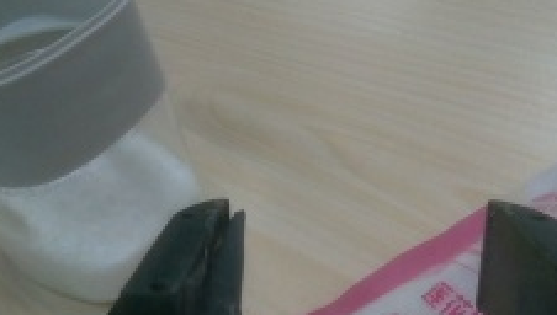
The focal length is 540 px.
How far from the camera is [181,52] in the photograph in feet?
1.184

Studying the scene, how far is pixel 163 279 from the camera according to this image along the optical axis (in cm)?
7.2

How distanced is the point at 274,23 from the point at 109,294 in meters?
0.227

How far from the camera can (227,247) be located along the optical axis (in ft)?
0.311

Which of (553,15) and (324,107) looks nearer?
(324,107)

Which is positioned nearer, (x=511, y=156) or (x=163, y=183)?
(x=163, y=183)

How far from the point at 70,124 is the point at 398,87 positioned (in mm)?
186

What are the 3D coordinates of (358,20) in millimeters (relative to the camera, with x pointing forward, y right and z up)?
(359, 53, 90)

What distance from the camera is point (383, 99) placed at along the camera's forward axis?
0.953ft

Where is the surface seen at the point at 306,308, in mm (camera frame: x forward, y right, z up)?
(198, 11, -57)

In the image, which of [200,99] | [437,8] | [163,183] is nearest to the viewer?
[163,183]

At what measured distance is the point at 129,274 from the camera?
20.6 cm

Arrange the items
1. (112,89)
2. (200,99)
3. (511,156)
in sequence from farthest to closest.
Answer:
(200,99) → (511,156) → (112,89)

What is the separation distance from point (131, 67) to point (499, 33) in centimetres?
23.8

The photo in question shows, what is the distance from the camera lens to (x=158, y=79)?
194mm

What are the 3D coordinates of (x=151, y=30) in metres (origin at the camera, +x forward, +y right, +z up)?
(0.392, -0.089, 0.089)

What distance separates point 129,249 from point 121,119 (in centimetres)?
5.5

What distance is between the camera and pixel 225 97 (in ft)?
1.029

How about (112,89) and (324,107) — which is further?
(324,107)

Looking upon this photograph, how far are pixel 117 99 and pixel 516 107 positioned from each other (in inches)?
7.76

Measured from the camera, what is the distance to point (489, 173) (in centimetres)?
23.8

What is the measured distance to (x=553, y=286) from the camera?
0.072 m

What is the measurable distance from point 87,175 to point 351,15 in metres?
0.234
